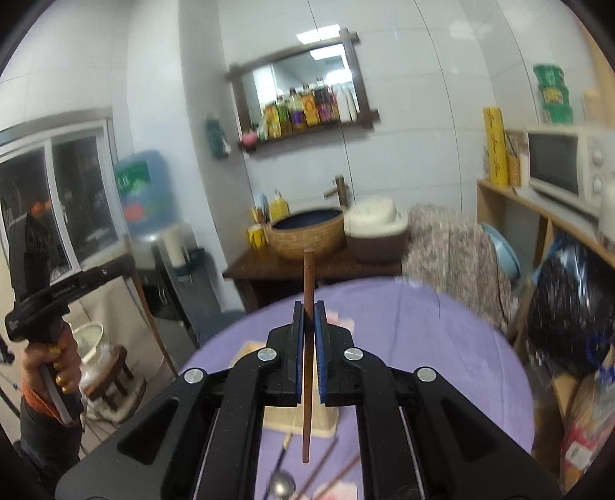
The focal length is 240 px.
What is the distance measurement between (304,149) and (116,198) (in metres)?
1.074

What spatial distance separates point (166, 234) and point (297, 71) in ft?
3.440

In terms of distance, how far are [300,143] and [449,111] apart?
81.4 centimetres

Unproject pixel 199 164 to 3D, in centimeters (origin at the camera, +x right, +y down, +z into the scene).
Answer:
(-49.6, -38.0, 94.9)

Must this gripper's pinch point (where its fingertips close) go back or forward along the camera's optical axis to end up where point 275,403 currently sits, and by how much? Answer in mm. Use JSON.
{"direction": "back", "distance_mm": 66}

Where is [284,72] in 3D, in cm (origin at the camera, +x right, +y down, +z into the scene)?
(-13.1, -95.7, 102.9)

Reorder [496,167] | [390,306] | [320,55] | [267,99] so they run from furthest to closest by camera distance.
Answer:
[267,99] → [320,55] → [496,167] → [390,306]

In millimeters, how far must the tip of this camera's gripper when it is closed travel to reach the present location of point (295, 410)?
262

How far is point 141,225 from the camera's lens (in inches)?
35.20

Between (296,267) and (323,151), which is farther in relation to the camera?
(323,151)

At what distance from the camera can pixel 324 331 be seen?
8.9cm

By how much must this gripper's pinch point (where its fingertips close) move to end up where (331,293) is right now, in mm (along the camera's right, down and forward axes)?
(67, 93, 545)

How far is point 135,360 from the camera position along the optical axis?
3.048ft

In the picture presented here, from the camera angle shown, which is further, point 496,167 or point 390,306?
point 496,167

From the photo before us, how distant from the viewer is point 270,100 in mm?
1123

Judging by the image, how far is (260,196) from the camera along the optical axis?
4.427 ft

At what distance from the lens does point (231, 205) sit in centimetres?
117.9

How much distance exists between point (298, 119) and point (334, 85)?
0.873 feet

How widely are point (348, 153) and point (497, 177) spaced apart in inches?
29.94

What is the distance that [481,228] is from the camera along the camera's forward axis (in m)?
0.700

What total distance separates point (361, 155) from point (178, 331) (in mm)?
1296

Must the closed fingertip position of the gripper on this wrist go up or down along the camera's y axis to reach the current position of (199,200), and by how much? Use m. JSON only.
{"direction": "up", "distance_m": 0.258}

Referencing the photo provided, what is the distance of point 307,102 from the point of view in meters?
1.000

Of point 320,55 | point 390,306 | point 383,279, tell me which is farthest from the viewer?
point 320,55

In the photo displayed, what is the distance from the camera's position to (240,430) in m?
0.043

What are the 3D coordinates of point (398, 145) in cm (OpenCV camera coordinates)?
(45.2, -51.3, 104.8)
